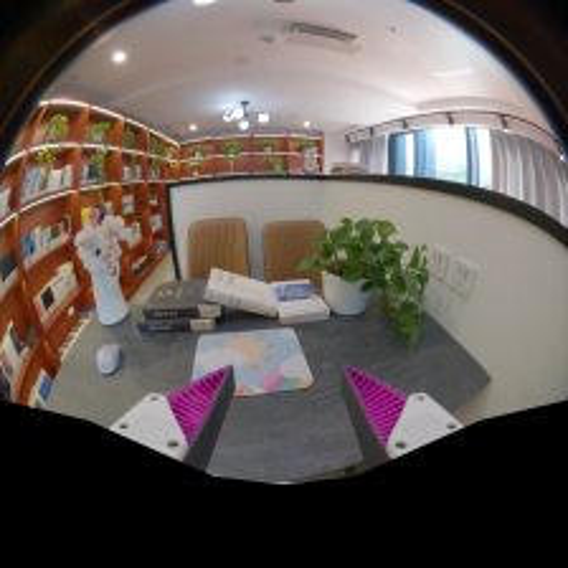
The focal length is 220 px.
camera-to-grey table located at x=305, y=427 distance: 0.326 meters
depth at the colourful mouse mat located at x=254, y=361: 0.475 meters
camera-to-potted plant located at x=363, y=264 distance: 0.513 meters
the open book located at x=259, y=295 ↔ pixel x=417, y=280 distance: 0.442 meters
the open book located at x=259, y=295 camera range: 0.644 meters
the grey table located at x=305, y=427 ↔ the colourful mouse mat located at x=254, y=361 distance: 0.196 meters
